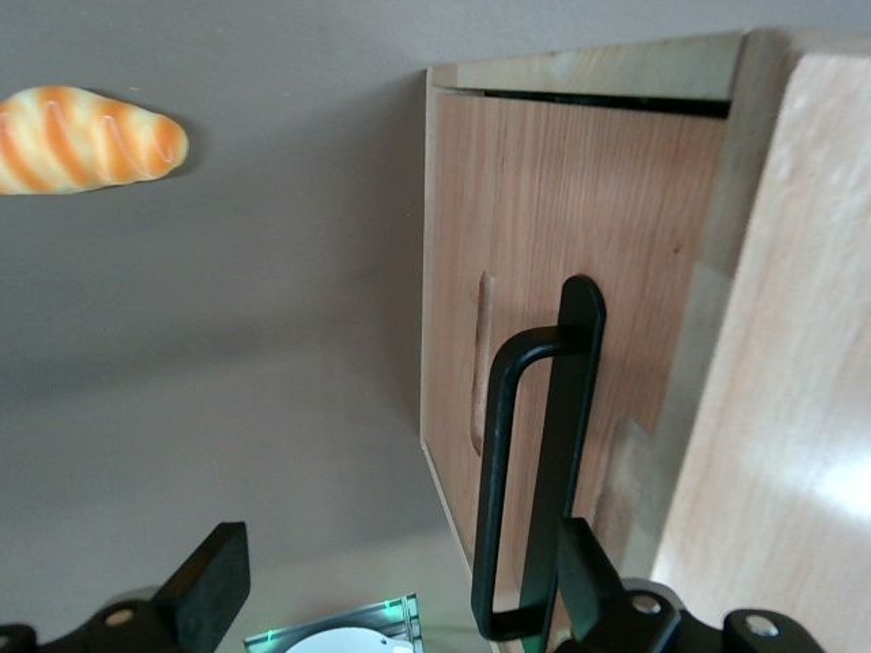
**Question:** Am I, at my fingertips, closer than 60 centimetres to the small striped bread roll at pixel (85, 138)? Format: JSON
**Answer:** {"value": true}

**Question:** For the gripper to line up with the top drawer at pixel (640, 244), what vertical move in the gripper frame is needed in cm? Format: JSON Use signs: + is down.
**Answer:** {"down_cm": -7.9}

**Question:** How much lateral travel brings the tool tip in line with the top drawer at pixel (640, 244) in cm? Format: JSON Use signs: + is right.
**Answer:** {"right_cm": 7.3}

